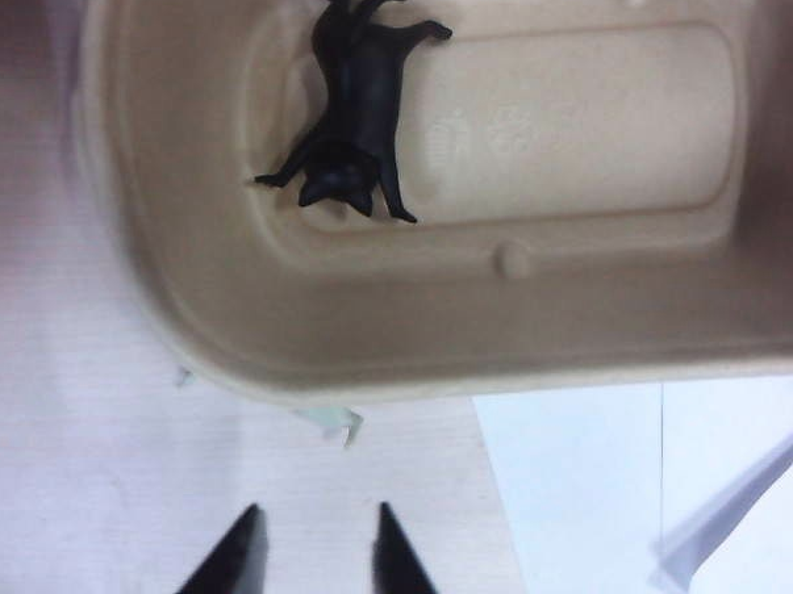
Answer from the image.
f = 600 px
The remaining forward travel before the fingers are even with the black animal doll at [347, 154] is 3 inches.
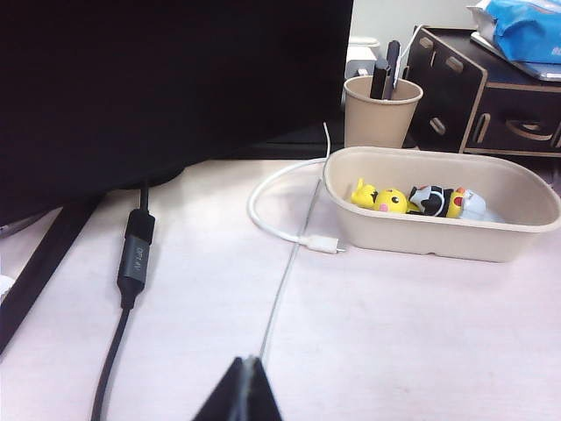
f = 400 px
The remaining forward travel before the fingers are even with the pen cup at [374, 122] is 12 inches.
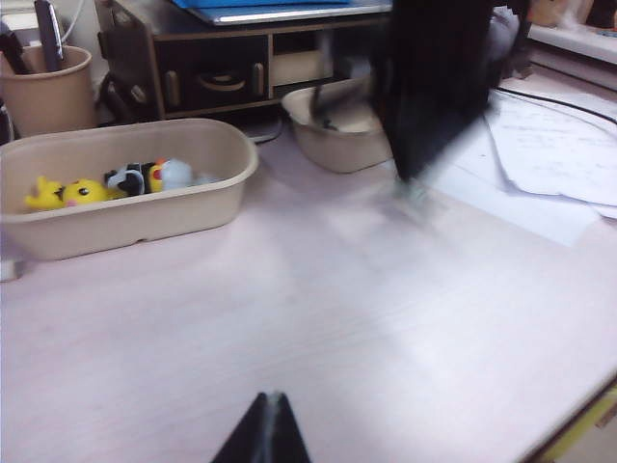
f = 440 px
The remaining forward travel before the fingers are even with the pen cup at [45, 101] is 11 inches.
